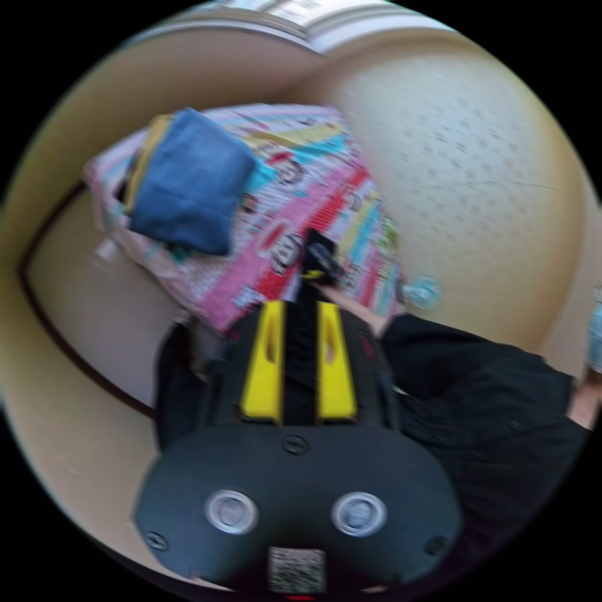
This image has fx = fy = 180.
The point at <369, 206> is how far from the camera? 102.1 cm
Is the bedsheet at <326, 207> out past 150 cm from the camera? no
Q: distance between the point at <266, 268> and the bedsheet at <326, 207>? 42.6 cm
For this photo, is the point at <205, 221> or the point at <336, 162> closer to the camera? the point at <205, 221>
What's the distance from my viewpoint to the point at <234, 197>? 32.8 cm
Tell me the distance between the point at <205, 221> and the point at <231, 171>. 13.3 cm
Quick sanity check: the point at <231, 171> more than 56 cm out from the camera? no
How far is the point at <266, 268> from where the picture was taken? 49.4 cm
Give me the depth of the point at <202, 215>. 27.5 cm
